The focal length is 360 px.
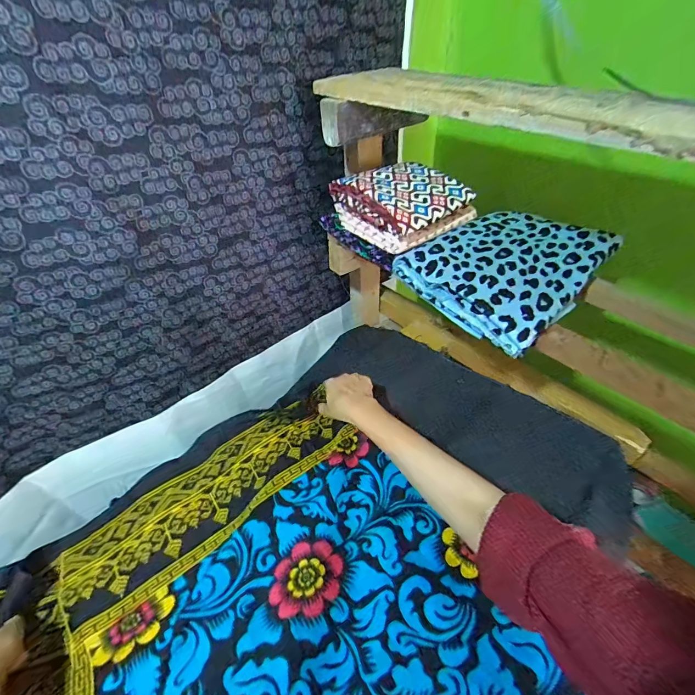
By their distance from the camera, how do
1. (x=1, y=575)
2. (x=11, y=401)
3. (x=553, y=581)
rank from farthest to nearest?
1. (x=11, y=401)
2. (x=1, y=575)
3. (x=553, y=581)

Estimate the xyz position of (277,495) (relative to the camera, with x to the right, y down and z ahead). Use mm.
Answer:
(-95, 203, 491)

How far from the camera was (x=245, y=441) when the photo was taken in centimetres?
55.0

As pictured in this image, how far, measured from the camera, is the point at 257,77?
50.5 centimetres

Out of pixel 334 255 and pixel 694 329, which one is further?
pixel 334 255

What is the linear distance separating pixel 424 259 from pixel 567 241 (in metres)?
0.224

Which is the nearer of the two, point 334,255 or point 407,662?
point 407,662

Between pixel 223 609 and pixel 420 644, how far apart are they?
0.213 m

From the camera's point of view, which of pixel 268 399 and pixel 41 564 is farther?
pixel 268 399

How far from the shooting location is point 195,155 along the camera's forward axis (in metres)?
0.503

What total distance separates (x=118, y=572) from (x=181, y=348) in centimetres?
33.5

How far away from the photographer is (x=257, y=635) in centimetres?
36.6

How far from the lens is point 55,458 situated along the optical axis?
605mm

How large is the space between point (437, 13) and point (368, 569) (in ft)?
3.145

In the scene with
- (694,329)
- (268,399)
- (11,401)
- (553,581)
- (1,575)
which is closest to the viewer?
(553,581)

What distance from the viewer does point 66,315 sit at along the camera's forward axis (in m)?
0.492

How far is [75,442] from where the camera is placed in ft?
1.986

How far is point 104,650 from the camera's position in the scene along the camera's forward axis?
38.2 centimetres

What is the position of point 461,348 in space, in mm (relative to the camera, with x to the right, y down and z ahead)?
(229, 2, 725)

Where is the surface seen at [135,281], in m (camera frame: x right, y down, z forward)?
(-0.310, -0.096, 0.527)

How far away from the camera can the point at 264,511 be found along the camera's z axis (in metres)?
0.477

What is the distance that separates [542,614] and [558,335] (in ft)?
0.921

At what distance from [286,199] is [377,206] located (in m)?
0.206
